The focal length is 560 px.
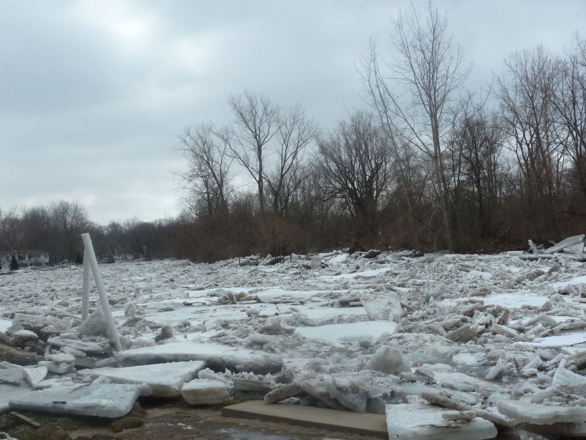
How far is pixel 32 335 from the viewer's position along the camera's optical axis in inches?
252

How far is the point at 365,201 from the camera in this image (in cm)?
3369

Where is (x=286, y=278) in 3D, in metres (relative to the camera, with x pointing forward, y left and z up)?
(16.79, 0.21, -1.78)

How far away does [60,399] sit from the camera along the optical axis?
3.98 m

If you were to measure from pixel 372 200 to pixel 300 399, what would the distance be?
2954cm

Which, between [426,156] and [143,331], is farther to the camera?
[426,156]

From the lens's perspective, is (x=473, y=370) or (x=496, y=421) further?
(x=473, y=370)

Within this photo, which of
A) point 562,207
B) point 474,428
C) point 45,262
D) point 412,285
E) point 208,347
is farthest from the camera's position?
point 45,262

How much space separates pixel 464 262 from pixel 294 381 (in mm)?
9927

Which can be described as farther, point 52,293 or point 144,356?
point 52,293

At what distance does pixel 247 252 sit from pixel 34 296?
64.0 ft

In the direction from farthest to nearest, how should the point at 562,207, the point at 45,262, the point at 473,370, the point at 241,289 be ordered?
the point at 45,262 > the point at 562,207 > the point at 241,289 > the point at 473,370

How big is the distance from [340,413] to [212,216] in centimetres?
3881

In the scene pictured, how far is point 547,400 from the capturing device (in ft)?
11.6

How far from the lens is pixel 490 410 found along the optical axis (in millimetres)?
3421

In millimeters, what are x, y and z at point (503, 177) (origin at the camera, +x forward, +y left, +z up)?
(21099, -7827, 1583)

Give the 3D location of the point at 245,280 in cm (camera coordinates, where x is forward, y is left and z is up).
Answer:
(1756, 151, -191)

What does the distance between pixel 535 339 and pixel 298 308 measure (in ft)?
14.4

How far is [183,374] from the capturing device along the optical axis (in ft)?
15.3

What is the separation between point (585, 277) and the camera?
9499 millimetres

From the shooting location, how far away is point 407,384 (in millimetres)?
4349

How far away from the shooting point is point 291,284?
14.6 meters

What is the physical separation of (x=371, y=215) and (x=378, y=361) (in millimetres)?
25633
